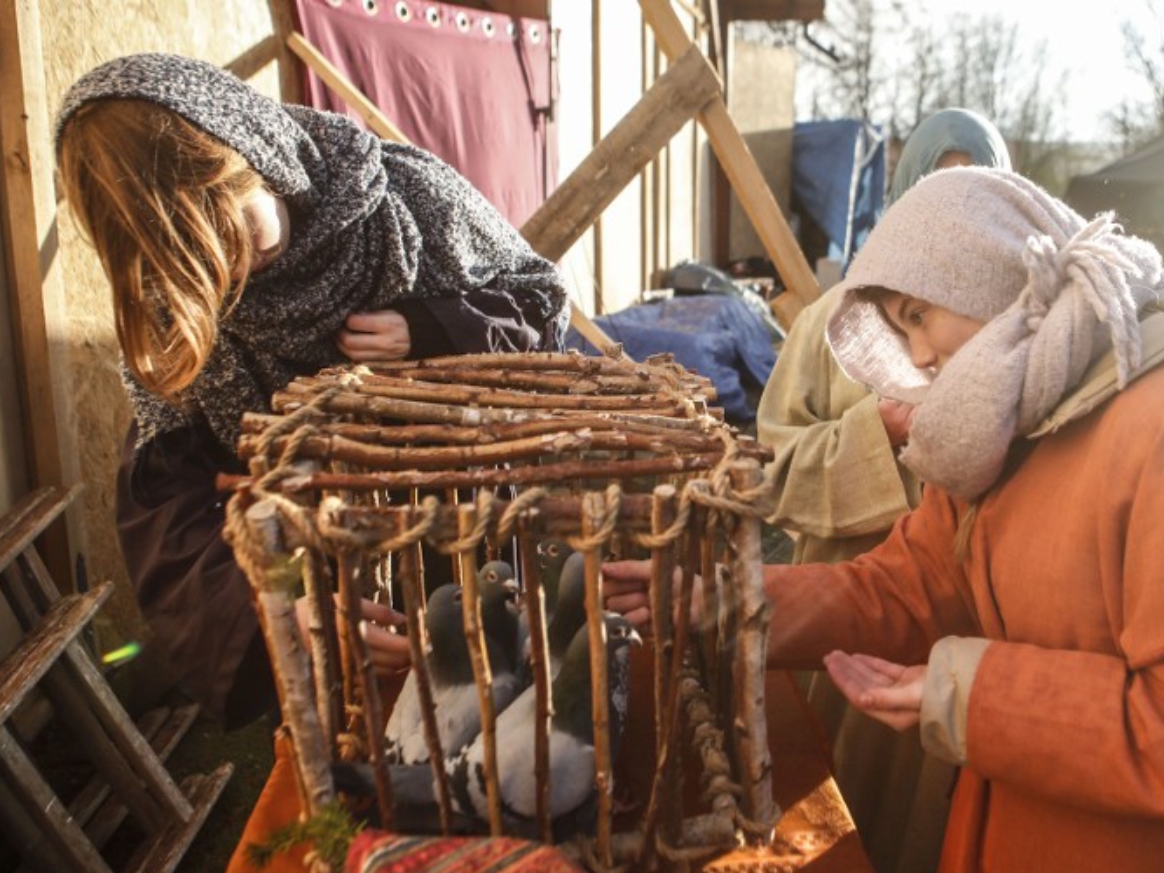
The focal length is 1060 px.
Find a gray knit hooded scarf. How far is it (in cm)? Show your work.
Pixel: (332, 236)
Endpoints: (56, 135), (562, 330)
Size in pixels = sqrt((562 - 56)**2 + (330 - 135)**2) = 542 px
Physical size ~ 64.3 cm
Depth = focal length * physical size / size in pixels = 1060 * 64.3 / 542 = 125.8 cm
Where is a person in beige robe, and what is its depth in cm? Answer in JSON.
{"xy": [855, 515], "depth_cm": 149.4}
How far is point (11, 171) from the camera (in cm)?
177.7
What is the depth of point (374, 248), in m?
1.29
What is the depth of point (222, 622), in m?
1.15
